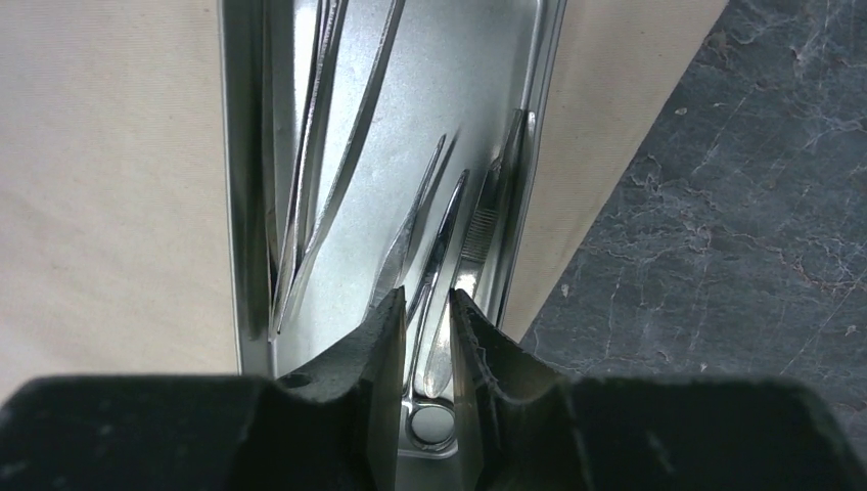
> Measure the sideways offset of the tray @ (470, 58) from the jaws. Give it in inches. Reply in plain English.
Looks like 0.6 in to the right.
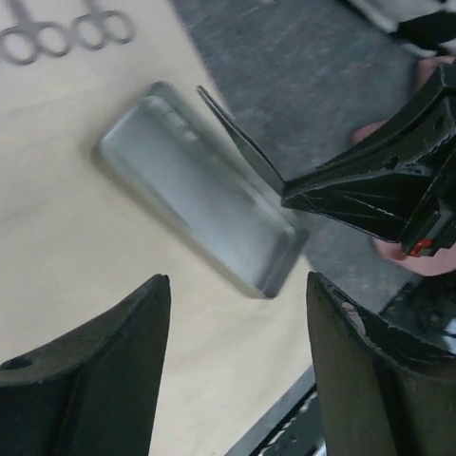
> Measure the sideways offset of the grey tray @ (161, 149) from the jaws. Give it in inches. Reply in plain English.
Looks like 2.6 in to the left.
